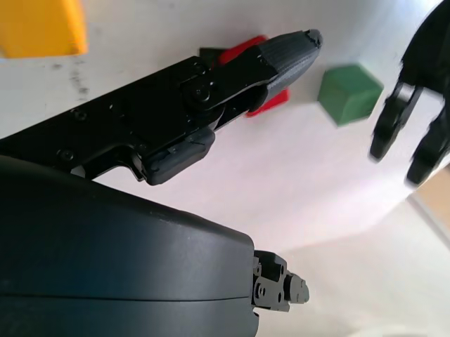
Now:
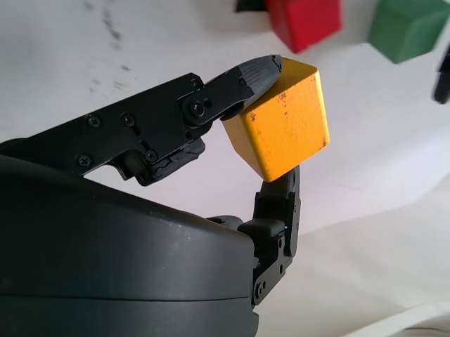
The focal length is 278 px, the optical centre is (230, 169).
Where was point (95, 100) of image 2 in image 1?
hidden
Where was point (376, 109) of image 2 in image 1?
[325, 154]
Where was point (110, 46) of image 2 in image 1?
[77, 99]
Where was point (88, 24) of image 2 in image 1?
[57, 81]
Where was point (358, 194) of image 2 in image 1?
[312, 223]
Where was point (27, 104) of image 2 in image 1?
out of view
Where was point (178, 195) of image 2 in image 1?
hidden
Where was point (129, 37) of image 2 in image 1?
[96, 92]
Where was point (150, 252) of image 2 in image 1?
on the gripper
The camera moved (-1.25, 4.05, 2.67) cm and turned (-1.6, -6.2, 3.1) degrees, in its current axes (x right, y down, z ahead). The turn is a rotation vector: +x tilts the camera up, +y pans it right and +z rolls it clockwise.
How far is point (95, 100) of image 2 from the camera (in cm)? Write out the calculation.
Match in image 1: hidden, so can't triangulate
Depth ≈ 26.5 cm
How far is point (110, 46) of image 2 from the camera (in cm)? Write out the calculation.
Match in image 1: (77, 99)
Lens distortion: small
Corrected for the turn = (77, 99) rotated by (1.6, 6.2, -3.1) degrees = (110, 102)
Disparity in y = 102 - 46 = 56 px
Pixels from centre = 102 - 169 = -67 px
Depth = (focal length * move down - pixels from centre * move ahead) / disparity = (278 * 4.05 - (-67) * 2.67) / 56 = (1125.9 - (-178.89)) / 56 = 1304.79 / 56 = 23.3 cm
